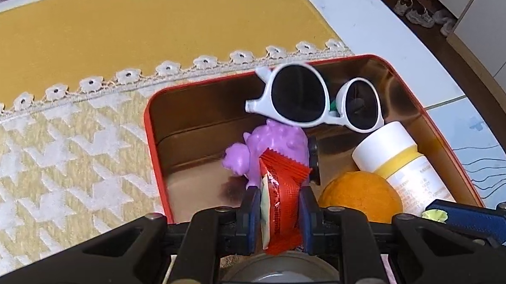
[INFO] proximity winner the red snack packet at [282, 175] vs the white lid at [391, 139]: the red snack packet
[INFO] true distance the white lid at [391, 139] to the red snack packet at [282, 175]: 3.9 inches
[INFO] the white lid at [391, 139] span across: 0.9 inches
